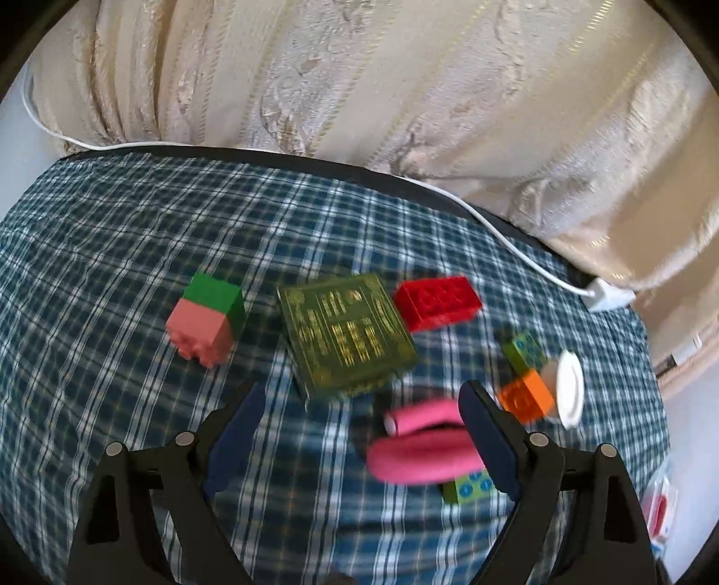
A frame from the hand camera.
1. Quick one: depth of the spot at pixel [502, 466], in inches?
~2.6 in
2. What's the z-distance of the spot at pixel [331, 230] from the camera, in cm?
~23.4 cm
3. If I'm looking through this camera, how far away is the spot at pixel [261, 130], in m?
~0.273 m
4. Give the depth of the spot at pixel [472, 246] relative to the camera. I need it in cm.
~28.2 cm
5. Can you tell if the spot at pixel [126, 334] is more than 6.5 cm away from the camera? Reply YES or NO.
YES
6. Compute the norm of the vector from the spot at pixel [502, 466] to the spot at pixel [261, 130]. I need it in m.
~0.370 m
